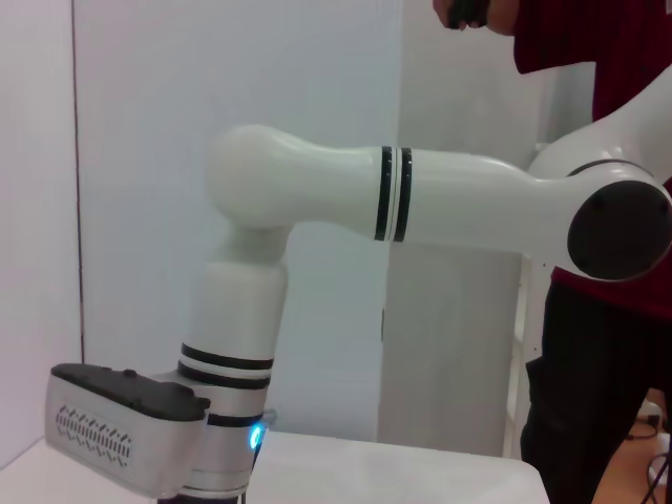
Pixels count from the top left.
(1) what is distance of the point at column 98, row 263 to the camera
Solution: 840 millimetres or so.
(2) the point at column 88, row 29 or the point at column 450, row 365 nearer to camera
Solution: The nearer one is the point at column 88, row 29.
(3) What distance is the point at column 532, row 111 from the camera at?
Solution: The camera is 1845 millimetres from the point at column 532, row 111.
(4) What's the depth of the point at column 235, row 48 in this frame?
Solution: I'd estimate 793 millimetres.
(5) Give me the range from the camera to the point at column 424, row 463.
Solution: 771 millimetres or so.
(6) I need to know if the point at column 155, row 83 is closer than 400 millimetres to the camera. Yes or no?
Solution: no
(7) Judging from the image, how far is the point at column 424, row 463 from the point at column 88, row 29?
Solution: Roughly 670 millimetres.
